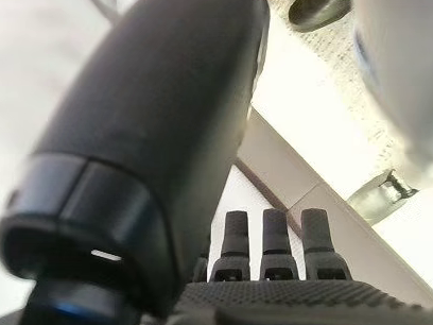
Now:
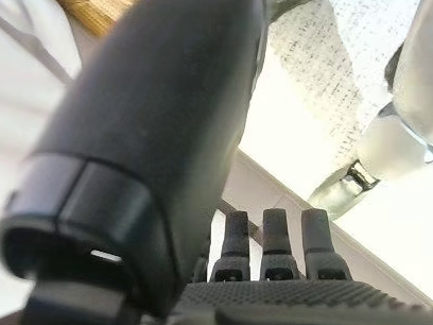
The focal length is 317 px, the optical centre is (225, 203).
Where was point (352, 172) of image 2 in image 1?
[392, 179]
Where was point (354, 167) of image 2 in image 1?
[392, 174]
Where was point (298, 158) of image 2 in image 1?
[340, 159]
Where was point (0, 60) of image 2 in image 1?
[86, 27]
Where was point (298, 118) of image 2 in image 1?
[347, 119]
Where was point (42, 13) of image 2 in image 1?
out of view
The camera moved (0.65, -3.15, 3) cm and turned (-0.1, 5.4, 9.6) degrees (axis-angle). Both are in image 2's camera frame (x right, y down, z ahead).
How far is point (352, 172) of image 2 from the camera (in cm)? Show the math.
Match in image 1: (392, 179)
Lens distortion: small
Without the rotation = (392, 179) rotated by (0.1, -5.4, -9.6) degrees = (350, 156)
Parallax in y = 156 - 172 = -16 px
Pixels from centre = 156 - 203 = -47 px
Depth = (focal length * move down - pixels from centre * move ahead) / parallax = (317 * (-3.15) - (-47) * 3) / (-16) = (-998.55 - (-141)) / (-16) = -857.55 / (-16) = 53.6 cm
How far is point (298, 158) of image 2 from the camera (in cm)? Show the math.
Match in image 1: (340, 159)
Lens distortion: small
Without the rotation = (340, 159) rotated by (0.1, -5.4, -9.6) degrees = (299, 144)
Parallax in y = 144 - 158 = -14 px
Pixels from centre = 144 - 203 = -59 px
Depth = (focal length * move down - pixels from centre * move ahead) / parallax = (317 * (-3.15) - (-59) * 3) / (-14) = (-998.55 - (-177)) / (-14) = -821.55 / (-14) = 58.7 cm
